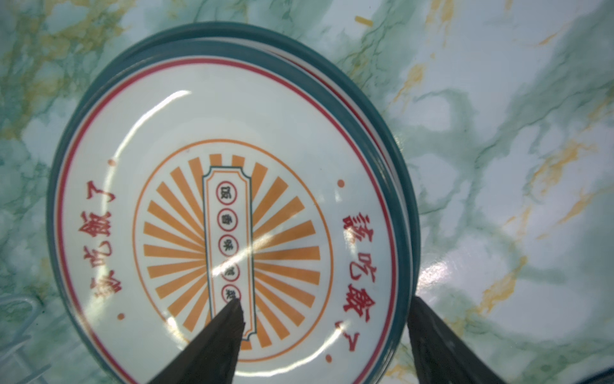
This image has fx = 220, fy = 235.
Pixel (147, 232) sits 11.4 centimeters from the camera.
Relative to the camera, pixel (546, 268) sits at a depth of 11.4 centimeters.
Between pixel (343, 123) and pixel (465, 243), the one more in the foreground is pixel (343, 123).
